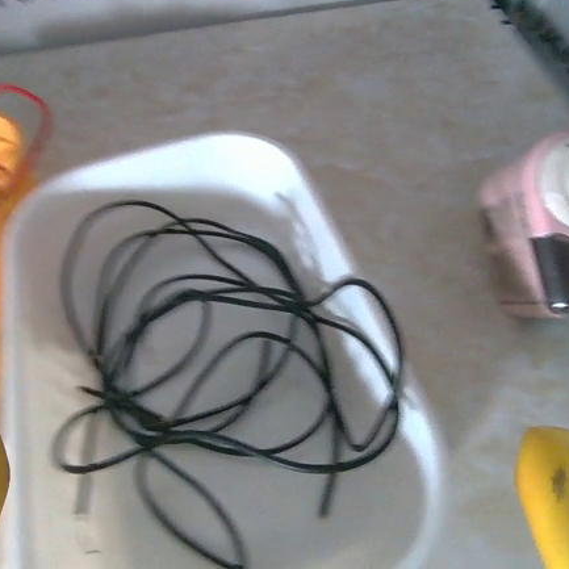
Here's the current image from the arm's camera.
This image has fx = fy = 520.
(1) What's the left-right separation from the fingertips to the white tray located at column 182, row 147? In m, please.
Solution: left by 0.044
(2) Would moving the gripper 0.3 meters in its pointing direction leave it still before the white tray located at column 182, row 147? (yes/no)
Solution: no
